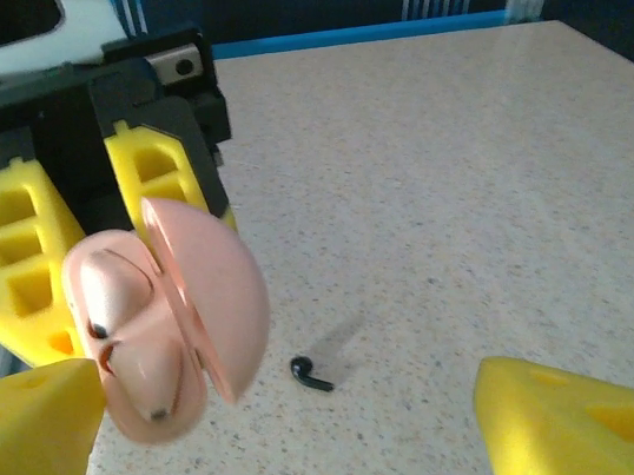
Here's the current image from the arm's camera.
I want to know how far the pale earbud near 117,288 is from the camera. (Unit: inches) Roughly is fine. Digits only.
4
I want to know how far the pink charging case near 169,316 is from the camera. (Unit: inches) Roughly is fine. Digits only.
4
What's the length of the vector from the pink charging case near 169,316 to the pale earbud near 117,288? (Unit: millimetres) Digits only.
12
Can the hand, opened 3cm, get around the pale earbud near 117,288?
yes
